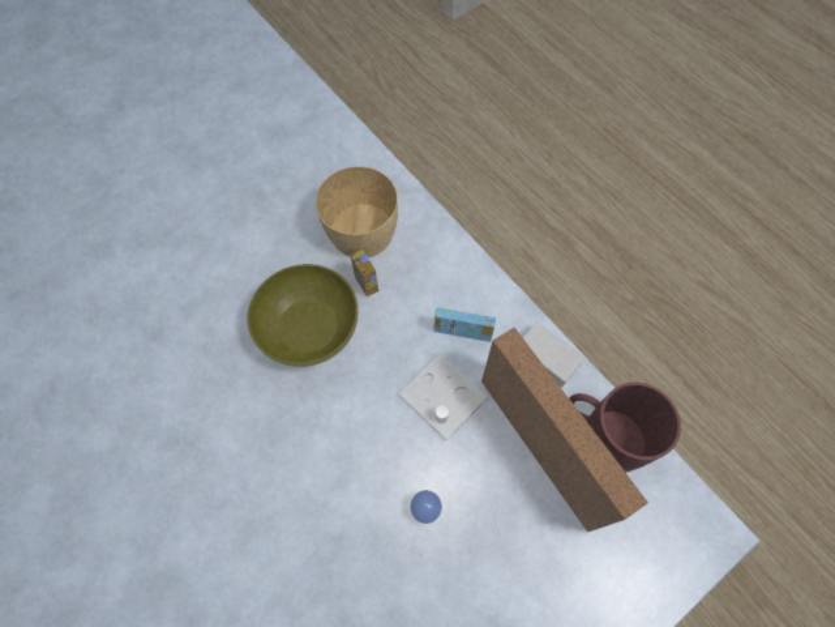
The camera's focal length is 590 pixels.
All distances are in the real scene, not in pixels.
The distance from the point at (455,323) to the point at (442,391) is 0.102 m.
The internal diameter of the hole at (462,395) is 0.026 m.
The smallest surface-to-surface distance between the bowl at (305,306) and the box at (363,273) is 0.020 m.
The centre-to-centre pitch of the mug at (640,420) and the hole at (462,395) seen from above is 0.224 m.
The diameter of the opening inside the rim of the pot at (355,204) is 0.125 m.
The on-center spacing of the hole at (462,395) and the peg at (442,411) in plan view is 0.046 m.
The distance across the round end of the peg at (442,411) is 0.018 m.
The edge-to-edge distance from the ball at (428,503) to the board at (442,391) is 0.076 m.
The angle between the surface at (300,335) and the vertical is 90 degrees.
